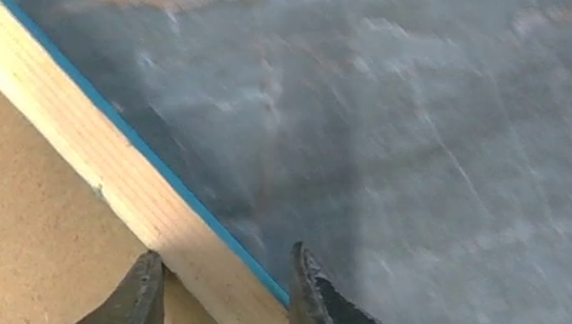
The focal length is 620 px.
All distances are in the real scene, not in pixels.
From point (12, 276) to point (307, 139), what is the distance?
87mm

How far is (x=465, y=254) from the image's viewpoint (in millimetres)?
167

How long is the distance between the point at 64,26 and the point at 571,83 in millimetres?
135

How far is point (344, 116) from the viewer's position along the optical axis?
0.545 ft

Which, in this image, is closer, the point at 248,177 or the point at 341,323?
the point at 341,323

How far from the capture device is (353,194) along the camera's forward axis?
16.6 centimetres

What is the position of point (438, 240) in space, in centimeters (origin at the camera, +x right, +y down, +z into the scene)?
(4.0, 2.1, 16.7)

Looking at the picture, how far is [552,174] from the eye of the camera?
0.553 feet

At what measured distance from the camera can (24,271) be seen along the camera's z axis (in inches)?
6.19

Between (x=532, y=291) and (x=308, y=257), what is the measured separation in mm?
68

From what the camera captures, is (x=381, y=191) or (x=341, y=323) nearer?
(x=341, y=323)

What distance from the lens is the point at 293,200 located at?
16.5cm

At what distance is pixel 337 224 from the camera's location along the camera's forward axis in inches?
6.51

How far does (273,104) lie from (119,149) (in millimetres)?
42

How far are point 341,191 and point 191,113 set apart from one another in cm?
4.5

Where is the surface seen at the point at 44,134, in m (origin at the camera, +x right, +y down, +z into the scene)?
(-0.062, -0.007, 0.155)

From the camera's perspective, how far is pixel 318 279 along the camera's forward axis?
0.120 meters

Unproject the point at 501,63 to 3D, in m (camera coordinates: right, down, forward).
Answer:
(0.056, -0.026, 0.169)

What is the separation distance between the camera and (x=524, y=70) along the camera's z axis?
169 millimetres

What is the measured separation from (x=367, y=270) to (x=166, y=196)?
2.24 inches

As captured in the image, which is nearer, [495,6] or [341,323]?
[341,323]
